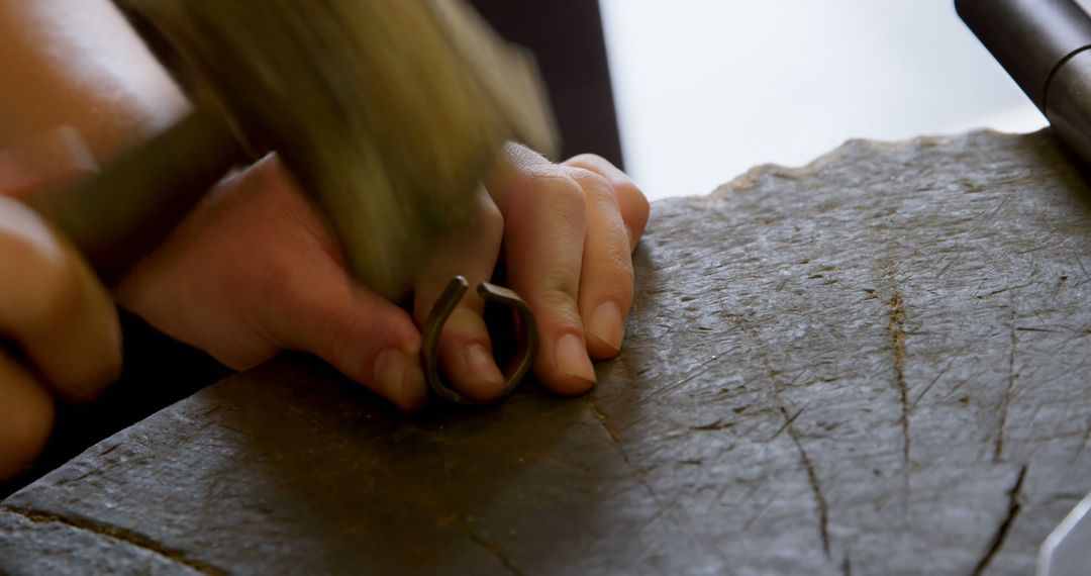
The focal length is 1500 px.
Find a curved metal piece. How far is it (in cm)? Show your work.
Location: (441, 318)
Edges: (421, 352), (536, 323)
Span in pixels = sqrt((536 - 421)**2 + (352 - 323)**2) = 119 px
Actual span ~ 2.1 cm
Distance from the camera = focal length * actual span / span in pixels = 1500 * 2.1 / 119 = 26.5 cm
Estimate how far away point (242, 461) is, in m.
0.262
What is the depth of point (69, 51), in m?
0.328
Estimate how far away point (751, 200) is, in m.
0.333
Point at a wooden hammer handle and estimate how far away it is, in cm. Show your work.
Location: (143, 193)
Edges: (73, 242), (230, 132)
Span in pixels = sqrt((230 - 73)**2 + (242 - 132)**2) = 192 px
Actual span ~ 3.6 cm
Distance from the camera = focal length * actual span / span in pixels = 1500 * 3.6 / 192 = 28.1 cm
